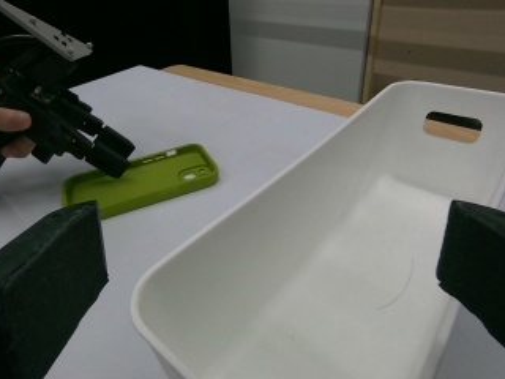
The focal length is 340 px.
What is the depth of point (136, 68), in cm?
72.2
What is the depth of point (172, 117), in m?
0.49
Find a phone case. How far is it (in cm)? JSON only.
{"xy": [175, 171], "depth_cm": 36.8}
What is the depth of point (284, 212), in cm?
19.9
